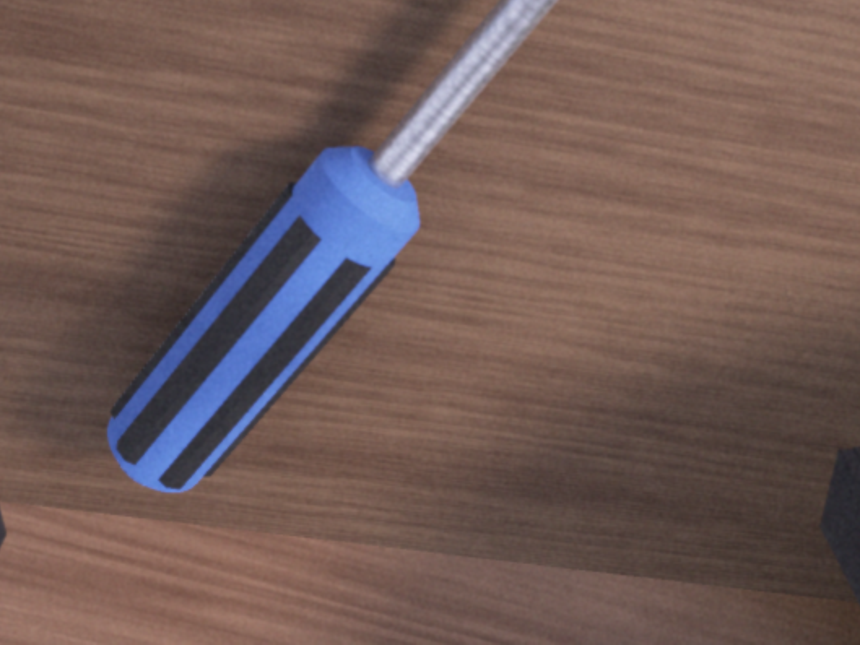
Prompt: if the hand moves 2.5 inches straight ahead, does it still fall short of the screwdriver
Response: No.

Prompt: What's the left-right separation from the fingertips to the point at (239,327) (inches)?
Response: left 1.0

Prompt: Still short of the point at (239,327) after the jaws advance 0.78 inches straight ahead?
Response: Yes.

Prompt: to point at the screwdriver how must the gripper move in left right and up down
Use inches.
Response: left 0.3, then up 0.4

